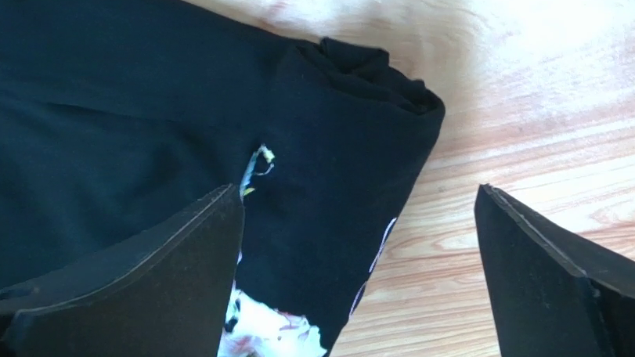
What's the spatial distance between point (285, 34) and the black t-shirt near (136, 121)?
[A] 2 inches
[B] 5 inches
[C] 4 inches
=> C
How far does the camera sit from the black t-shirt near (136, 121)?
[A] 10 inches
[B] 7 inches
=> A
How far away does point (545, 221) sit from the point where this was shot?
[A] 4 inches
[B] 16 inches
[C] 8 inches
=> A
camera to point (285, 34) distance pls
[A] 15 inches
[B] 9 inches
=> B
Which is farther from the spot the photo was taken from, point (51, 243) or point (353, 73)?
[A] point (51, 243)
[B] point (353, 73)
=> A
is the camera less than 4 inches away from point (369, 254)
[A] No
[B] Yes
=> A
